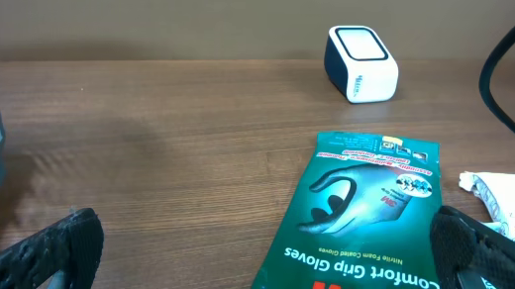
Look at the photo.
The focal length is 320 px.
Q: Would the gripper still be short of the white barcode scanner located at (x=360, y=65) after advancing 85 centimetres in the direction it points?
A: No.
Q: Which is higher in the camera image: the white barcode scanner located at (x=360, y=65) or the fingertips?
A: The white barcode scanner located at (x=360, y=65).
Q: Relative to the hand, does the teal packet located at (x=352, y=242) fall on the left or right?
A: Right.
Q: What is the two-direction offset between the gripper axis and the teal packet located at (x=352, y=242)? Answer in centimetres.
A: Right by 7 centimetres, then down by 14 centimetres.
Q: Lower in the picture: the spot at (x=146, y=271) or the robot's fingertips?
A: The spot at (x=146, y=271).
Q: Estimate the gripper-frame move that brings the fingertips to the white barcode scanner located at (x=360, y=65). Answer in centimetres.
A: Right by 14 centimetres, then down by 8 centimetres, then forward by 40 centimetres.
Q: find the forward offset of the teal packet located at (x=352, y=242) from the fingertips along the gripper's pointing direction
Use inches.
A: 5 inches.
